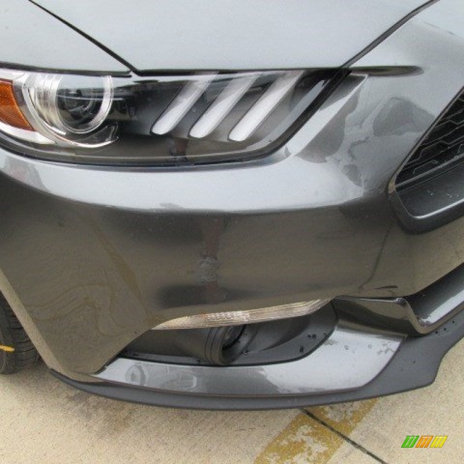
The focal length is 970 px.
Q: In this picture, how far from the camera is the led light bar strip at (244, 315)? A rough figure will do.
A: Looks like 1.4 metres.
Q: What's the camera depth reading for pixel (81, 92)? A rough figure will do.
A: About 1.3 metres.
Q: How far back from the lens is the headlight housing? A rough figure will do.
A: I'd say 1.3 metres.
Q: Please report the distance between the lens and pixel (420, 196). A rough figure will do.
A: About 1.4 metres from the camera.
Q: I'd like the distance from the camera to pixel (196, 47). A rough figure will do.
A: Around 1.3 metres.
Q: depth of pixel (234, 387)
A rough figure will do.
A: I'd say 1.5 metres.
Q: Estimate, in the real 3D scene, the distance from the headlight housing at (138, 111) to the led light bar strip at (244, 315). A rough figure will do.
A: About 0.3 metres, straight-line.
